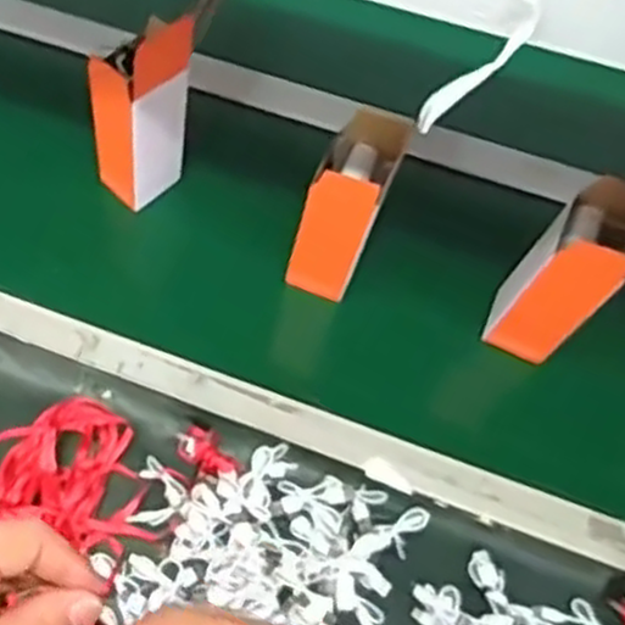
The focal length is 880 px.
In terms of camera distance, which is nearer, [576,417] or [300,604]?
[300,604]

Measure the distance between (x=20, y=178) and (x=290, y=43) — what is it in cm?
44.1

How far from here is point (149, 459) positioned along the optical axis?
778 millimetres

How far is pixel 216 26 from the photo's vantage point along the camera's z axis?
101.1 cm

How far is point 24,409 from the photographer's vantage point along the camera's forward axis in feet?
2.56

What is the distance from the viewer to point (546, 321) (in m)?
0.80

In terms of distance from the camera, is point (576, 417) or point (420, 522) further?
point (576, 417)

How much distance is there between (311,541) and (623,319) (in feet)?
1.31

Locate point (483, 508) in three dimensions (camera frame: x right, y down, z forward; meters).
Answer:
(0.143, 0.172, 0.820)

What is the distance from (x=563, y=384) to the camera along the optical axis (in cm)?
99.7

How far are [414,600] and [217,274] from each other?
527mm

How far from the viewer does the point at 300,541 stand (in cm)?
75.6

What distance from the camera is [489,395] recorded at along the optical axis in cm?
102.0

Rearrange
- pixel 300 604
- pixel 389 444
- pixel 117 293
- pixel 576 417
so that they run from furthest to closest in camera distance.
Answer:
pixel 117 293 → pixel 576 417 → pixel 389 444 → pixel 300 604

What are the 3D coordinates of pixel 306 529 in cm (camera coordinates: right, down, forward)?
(-0.9, 18.3, 76.1)

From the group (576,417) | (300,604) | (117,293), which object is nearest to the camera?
(300,604)

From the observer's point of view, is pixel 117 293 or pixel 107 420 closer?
pixel 107 420

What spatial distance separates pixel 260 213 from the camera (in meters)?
1.12

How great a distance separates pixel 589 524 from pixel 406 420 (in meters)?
0.28

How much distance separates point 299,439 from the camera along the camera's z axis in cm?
80.4

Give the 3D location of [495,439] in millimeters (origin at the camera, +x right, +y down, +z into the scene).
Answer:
(198, 142, 1055)

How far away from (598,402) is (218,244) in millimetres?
476

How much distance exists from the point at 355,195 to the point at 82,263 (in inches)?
22.57
